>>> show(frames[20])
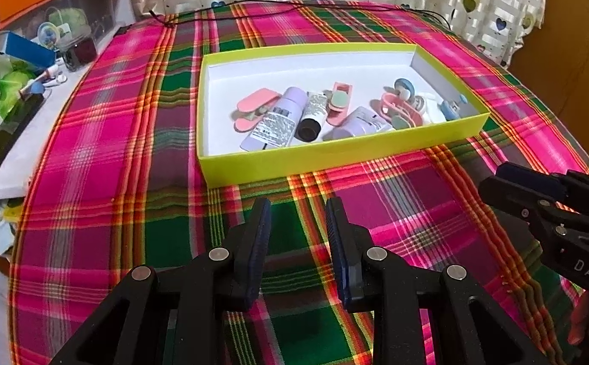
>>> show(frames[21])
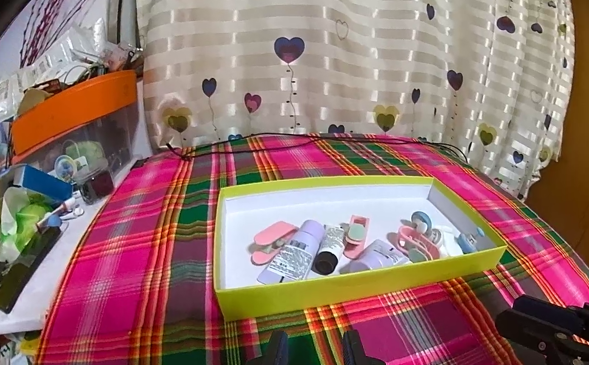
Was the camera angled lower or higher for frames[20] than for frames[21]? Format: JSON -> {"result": "lower"}
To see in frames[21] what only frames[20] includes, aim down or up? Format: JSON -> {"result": "down"}
